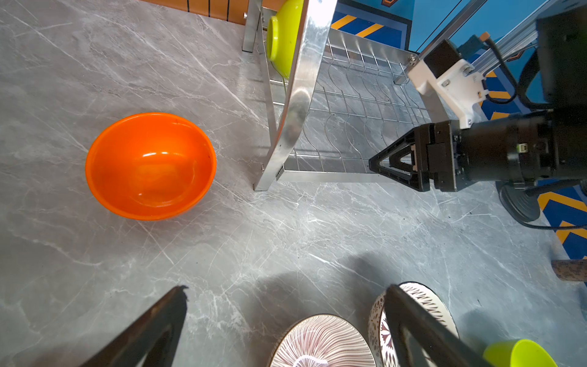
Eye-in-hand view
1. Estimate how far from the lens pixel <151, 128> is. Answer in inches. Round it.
Close to 9 in.
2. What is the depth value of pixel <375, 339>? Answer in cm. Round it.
Approximately 21 cm.
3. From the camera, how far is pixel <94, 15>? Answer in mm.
309 mm or so.
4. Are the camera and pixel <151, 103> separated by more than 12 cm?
Yes.
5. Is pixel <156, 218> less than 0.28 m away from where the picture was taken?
Yes.
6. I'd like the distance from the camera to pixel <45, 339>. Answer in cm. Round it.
17 cm or so.
